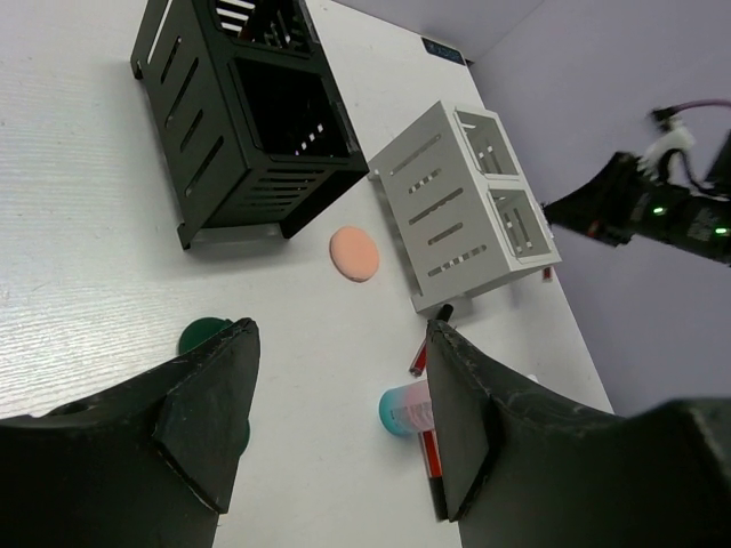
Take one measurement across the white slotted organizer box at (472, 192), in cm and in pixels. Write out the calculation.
True size ≈ 14.7 cm
Edge pixels: (397, 223), (522, 173)
Size in the image = sqrt((522 - 397)^2 + (223 - 173)^2) = 135 px
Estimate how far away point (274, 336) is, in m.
0.394
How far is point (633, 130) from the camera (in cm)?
68.5
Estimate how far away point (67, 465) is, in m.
0.052
